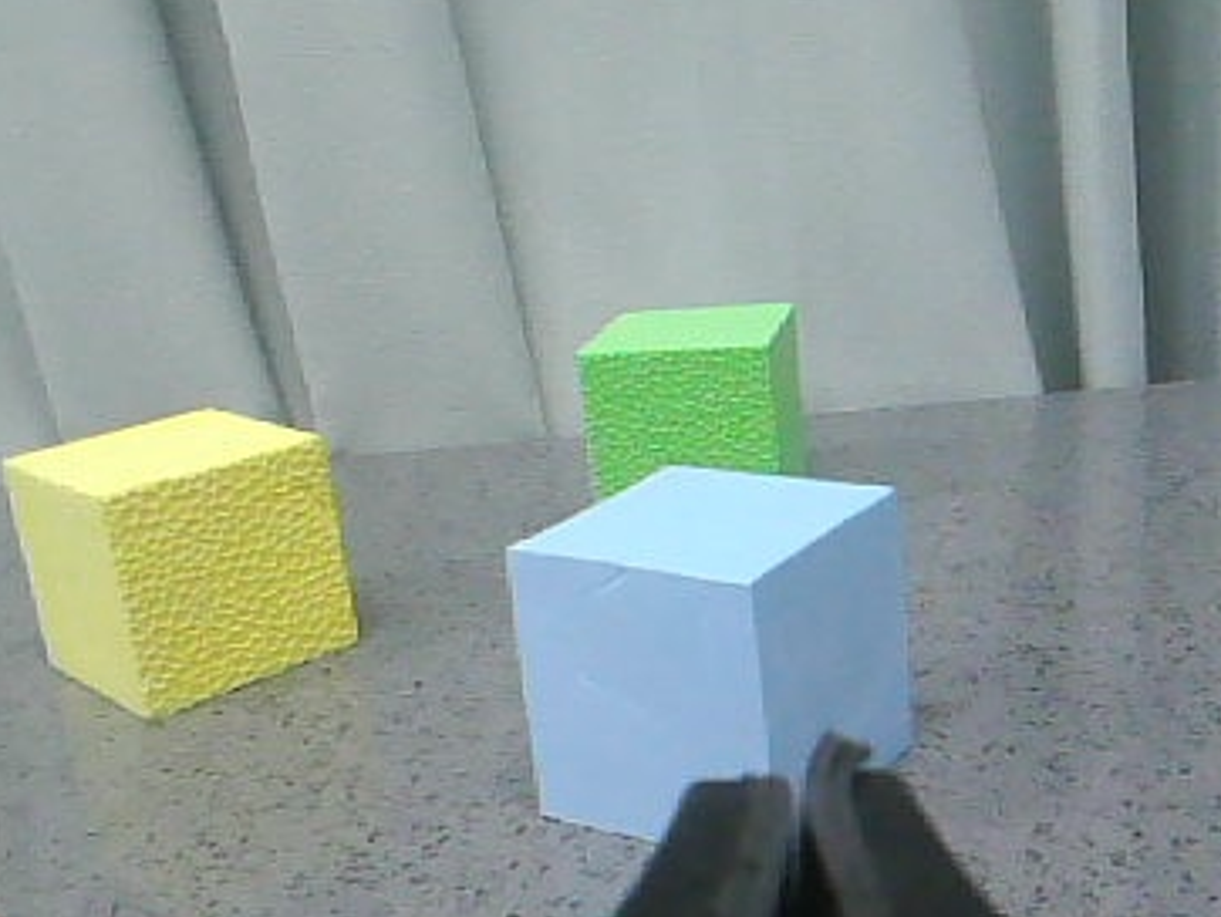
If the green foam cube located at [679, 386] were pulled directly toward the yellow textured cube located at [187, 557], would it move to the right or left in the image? Left
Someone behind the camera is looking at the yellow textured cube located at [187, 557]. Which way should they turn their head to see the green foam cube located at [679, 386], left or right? Right
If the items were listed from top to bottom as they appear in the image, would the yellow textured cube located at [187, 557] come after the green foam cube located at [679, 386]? Yes
